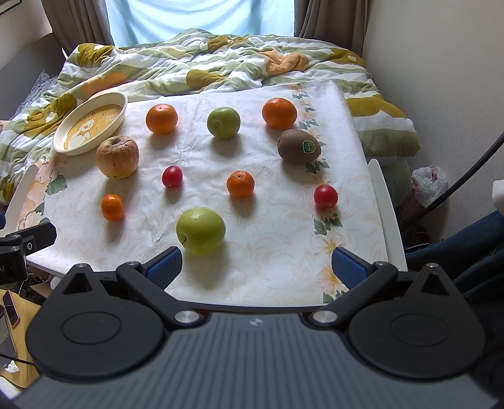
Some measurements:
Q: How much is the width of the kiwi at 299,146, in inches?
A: 2.4 inches
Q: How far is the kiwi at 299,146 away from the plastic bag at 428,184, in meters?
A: 0.607 meters
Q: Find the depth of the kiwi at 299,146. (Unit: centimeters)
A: 31.0 centimeters
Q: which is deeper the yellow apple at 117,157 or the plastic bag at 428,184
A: the plastic bag
